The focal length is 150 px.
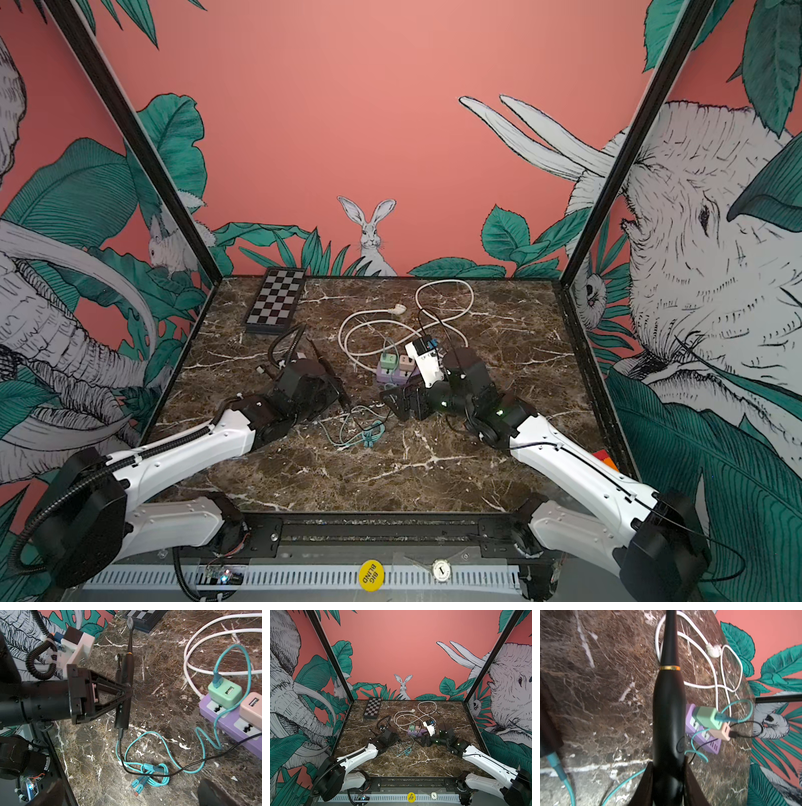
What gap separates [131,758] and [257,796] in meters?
0.211

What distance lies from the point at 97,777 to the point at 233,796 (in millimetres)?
263

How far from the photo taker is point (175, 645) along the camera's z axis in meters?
0.400

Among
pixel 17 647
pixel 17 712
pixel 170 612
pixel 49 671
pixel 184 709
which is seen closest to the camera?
pixel 17 712

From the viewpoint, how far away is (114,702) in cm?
23.3

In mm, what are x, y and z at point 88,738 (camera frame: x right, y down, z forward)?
(-118, 78, 410)

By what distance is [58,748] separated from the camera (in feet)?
1.484

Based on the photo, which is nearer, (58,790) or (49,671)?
(58,790)

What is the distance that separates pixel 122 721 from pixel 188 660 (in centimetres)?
23.7

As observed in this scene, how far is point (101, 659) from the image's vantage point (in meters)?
0.547

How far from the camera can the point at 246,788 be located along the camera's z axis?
222 millimetres

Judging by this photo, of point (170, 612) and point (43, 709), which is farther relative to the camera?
point (170, 612)

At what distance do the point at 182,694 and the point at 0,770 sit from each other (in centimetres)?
43.8

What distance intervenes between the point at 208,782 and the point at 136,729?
0.262 m

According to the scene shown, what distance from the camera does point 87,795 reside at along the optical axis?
0.341 metres

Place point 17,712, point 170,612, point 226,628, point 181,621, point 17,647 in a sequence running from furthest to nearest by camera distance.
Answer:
point 17,647, point 170,612, point 181,621, point 226,628, point 17,712

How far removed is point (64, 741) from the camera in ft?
1.486

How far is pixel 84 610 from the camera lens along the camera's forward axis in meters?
0.604

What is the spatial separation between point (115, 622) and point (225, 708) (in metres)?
0.555

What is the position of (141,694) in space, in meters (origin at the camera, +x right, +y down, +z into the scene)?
(0.027, -0.034, 0.387)

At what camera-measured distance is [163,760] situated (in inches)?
11.56

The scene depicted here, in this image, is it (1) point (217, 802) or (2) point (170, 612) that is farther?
(2) point (170, 612)

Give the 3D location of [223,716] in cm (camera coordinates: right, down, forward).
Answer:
(15.3, 1.3, 24.5)
